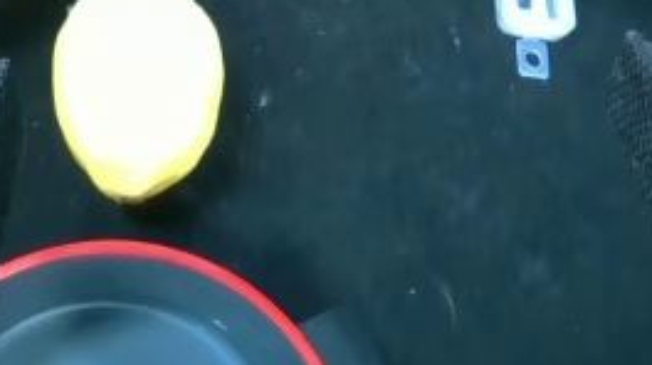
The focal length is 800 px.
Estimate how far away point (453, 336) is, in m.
0.321
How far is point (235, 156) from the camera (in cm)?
33.3
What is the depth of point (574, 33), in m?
0.391
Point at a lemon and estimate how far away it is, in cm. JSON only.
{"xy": [137, 87], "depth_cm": 28.2}
